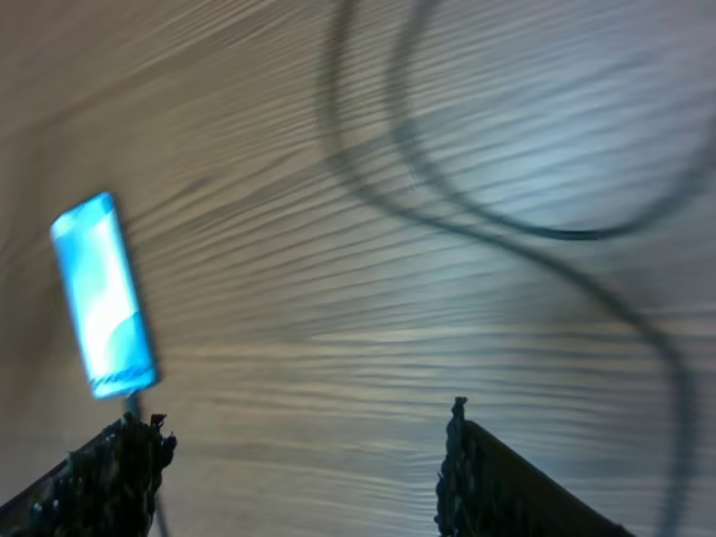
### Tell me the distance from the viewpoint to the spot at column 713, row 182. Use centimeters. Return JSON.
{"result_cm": 23.2}

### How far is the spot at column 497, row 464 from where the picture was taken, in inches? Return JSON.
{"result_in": 3.0}

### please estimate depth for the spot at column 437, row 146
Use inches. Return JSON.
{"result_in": 10.8}

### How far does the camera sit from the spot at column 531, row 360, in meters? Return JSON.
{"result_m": 0.265}

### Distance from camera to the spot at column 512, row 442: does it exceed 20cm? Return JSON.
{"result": true}

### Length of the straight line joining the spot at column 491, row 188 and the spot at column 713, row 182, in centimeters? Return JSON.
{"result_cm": 9.4}

